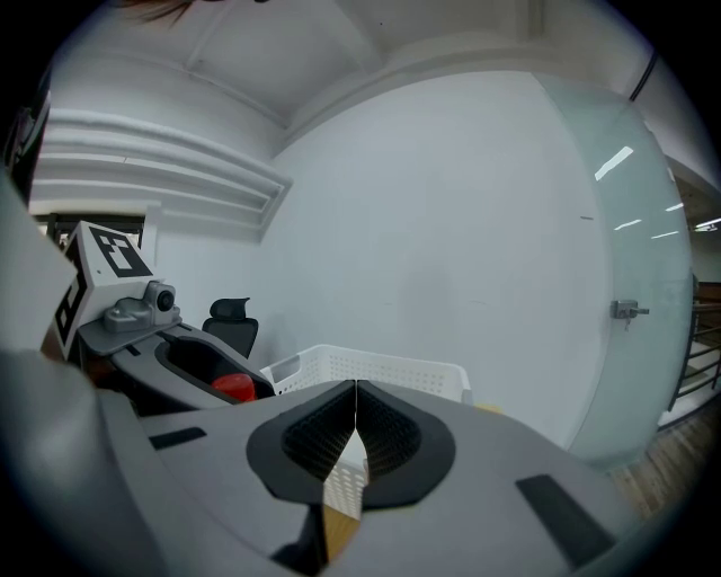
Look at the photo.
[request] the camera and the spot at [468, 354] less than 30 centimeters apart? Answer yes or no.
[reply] No.
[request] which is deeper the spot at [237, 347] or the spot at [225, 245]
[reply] spot at [225, 245]
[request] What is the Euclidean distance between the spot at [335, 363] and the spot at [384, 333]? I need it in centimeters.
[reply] 51.7
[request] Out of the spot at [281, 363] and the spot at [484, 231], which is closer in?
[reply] spot at [281, 363]
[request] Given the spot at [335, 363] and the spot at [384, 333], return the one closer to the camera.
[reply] spot at [335, 363]
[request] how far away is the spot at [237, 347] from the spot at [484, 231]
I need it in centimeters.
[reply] 152.7
